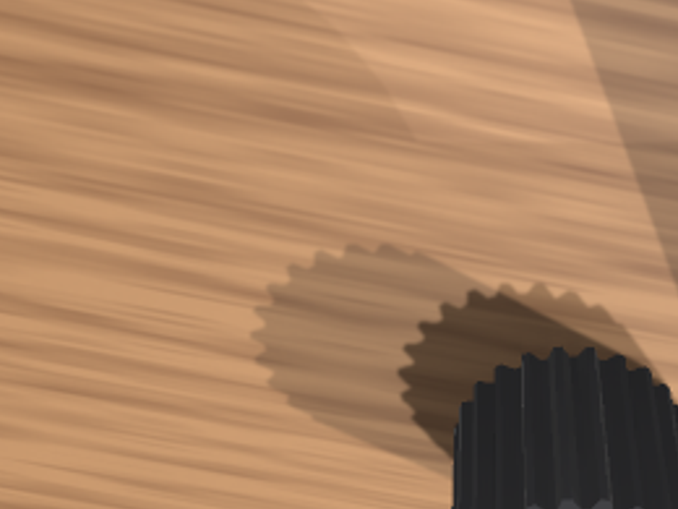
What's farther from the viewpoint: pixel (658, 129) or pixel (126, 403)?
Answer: pixel (126, 403)
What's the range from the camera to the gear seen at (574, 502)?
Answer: 12.3 centimetres
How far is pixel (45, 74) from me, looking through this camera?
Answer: 12.6 centimetres
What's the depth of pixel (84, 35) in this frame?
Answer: 12.3 centimetres
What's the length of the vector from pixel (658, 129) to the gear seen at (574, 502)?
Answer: 3.5 centimetres
